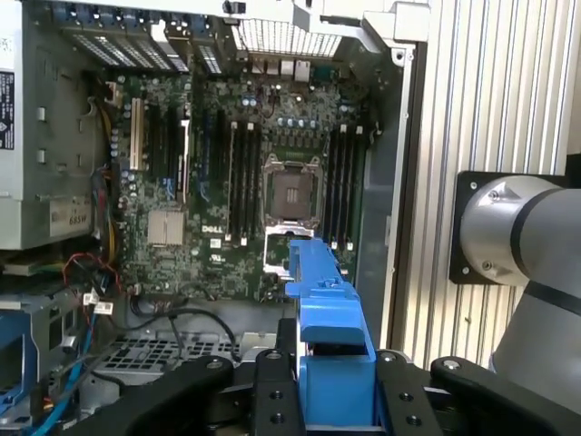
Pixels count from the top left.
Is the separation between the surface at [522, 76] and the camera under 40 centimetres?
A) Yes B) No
B
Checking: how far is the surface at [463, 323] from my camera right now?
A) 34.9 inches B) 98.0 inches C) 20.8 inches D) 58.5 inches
C
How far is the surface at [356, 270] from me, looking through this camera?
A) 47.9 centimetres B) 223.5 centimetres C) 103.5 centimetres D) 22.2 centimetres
A
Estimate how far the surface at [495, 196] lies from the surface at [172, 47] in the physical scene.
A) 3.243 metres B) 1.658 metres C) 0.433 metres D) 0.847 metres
C
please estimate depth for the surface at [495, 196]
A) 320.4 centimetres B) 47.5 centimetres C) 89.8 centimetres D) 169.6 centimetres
B
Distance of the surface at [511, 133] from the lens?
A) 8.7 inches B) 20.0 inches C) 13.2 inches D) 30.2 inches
B
